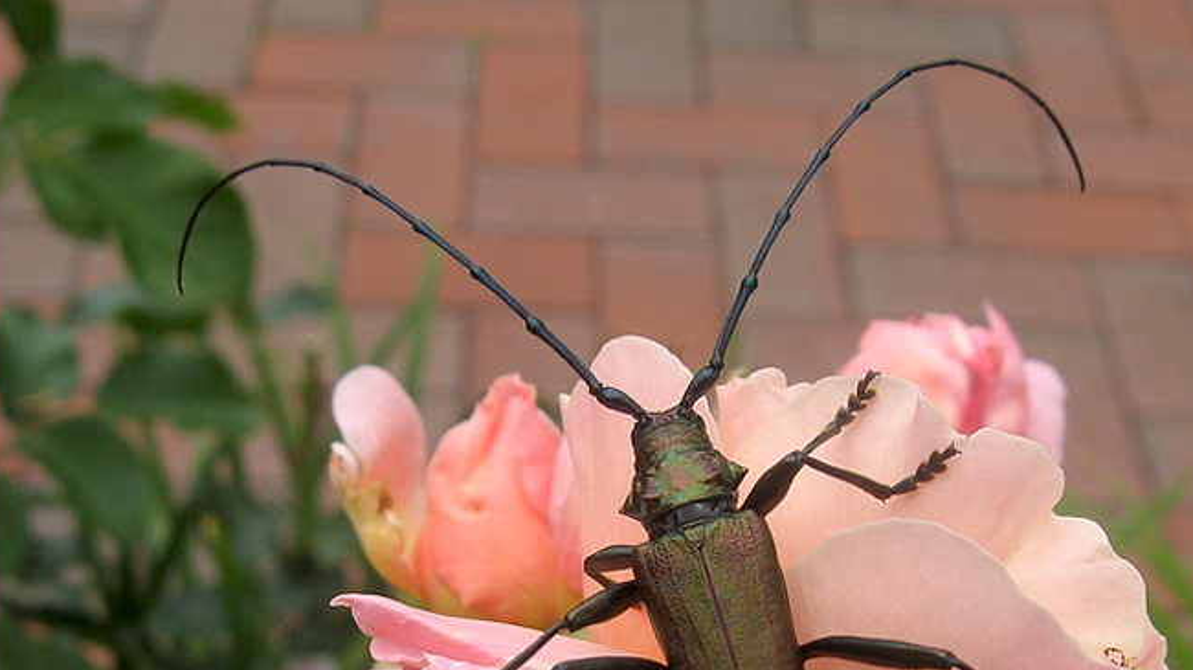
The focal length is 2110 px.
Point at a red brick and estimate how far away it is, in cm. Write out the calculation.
Position in the image: (498, 256)
Endpoints: (342, 265), (591, 272)
Apparent span = sqrt((591 - 342)^2 + (272 - 265)^2) = 249 px
Real span ≈ 19.5 cm
Depth = focal length * real span / apparent span = 2110 * 19.5 / 249 = 165.2 cm
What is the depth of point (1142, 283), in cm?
174.5
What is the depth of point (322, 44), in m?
1.895
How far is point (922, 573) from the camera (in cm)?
31.5
